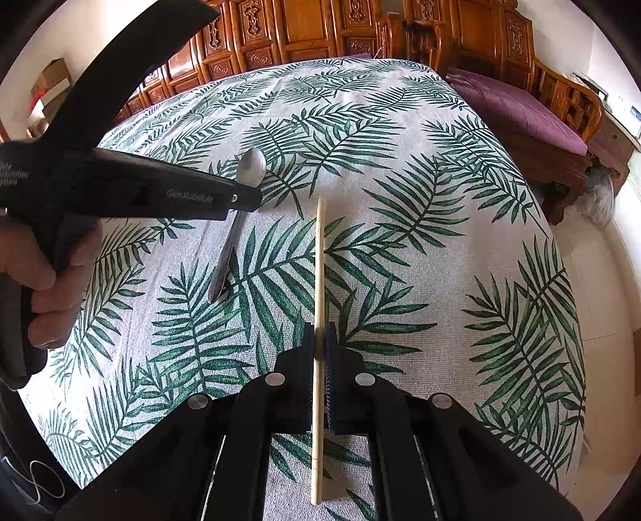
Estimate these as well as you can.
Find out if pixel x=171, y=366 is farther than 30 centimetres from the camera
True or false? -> False.
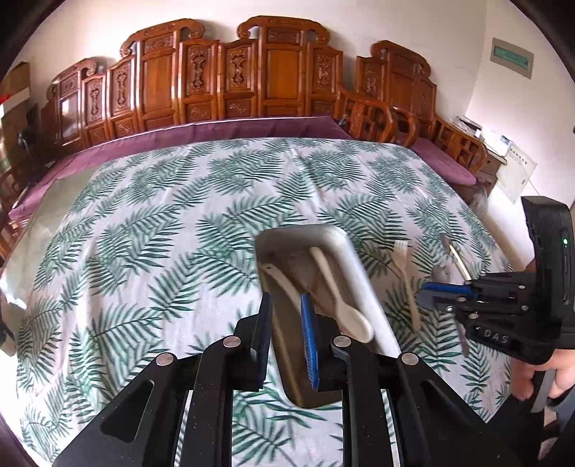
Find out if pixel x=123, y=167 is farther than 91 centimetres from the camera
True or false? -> False.
